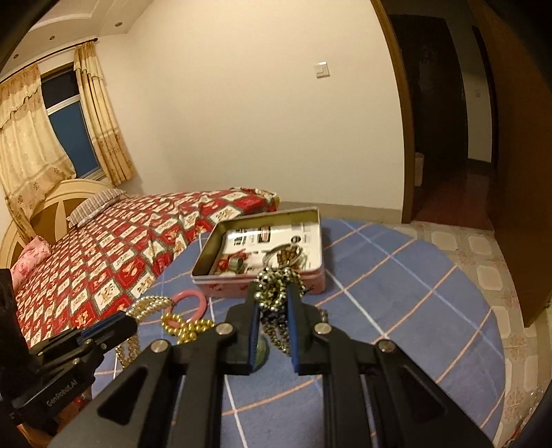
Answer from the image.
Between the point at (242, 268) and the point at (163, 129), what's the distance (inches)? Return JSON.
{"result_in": 88.1}
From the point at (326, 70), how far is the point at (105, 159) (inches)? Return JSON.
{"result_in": 82.5}
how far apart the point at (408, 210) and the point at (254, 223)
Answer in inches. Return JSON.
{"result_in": 49.7}
